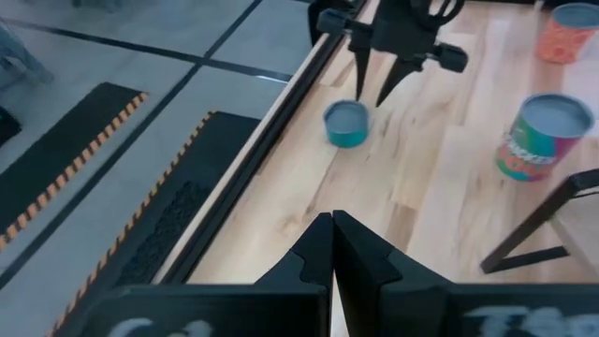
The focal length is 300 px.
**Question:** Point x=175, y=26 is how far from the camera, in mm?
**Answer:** 2519mm

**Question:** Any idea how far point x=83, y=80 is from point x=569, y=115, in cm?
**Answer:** 286.1cm

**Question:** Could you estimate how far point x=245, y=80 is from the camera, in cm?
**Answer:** 196.5cm

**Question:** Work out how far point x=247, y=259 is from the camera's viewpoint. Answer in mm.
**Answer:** 380mm

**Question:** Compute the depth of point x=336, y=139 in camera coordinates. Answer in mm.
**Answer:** 439mm

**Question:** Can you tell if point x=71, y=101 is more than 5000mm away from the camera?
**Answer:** no

